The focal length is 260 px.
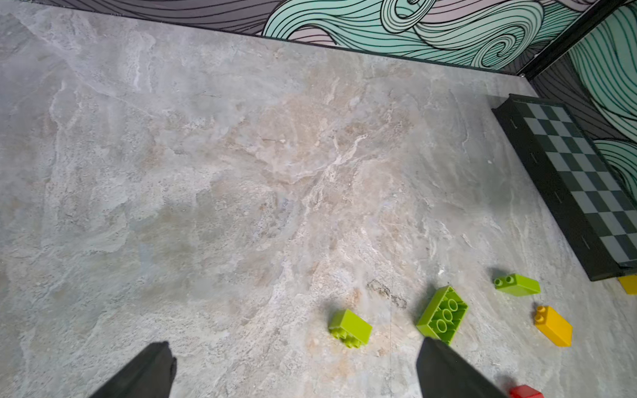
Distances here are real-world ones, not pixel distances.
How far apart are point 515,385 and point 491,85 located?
59.7 cm

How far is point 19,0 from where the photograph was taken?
1.061ft

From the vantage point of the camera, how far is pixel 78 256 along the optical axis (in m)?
0.226

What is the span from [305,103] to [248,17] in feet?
0.621

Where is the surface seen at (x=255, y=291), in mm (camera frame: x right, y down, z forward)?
(-69, 94, 271)

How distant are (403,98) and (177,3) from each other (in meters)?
0.424

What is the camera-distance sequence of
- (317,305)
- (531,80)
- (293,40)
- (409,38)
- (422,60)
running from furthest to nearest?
(531,80), (422,60), (409,38), (293,40), (317,305)

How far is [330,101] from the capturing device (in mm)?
445

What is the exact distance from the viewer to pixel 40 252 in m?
0.217

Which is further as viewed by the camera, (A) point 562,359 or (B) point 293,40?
(B) point 293,40

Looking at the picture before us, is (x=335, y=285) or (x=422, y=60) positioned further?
(x=422, y=60)

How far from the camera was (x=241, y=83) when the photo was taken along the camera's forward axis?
39.3 cm

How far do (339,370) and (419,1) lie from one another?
2.029ft

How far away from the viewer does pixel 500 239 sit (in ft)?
1.453

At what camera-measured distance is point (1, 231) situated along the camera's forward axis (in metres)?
0.212

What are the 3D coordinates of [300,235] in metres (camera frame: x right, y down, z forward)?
(-0.024, 0.043, 0.319)

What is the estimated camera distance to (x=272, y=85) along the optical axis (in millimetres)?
415

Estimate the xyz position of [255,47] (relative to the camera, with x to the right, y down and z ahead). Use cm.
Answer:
(-11.0, -24.3, 44.1)

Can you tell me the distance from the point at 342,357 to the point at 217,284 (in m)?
0.151

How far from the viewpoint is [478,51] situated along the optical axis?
693 mm

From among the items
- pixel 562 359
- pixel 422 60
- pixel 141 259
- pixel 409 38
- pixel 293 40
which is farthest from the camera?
pixel 422 60

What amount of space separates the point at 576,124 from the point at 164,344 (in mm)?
844

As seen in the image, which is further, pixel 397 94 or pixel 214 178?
pixel 397 94
